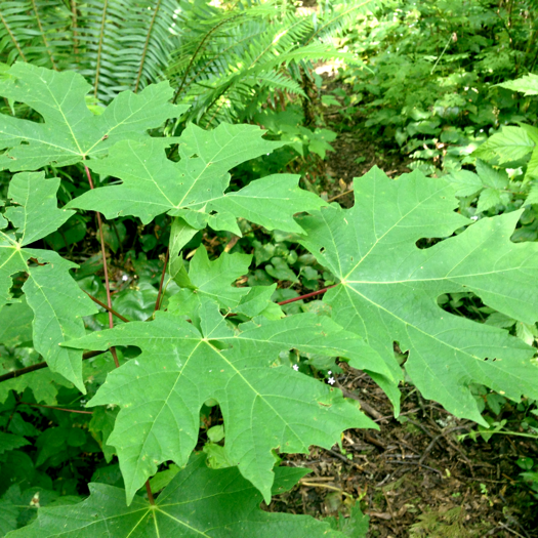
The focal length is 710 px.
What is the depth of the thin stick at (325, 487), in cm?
94.2
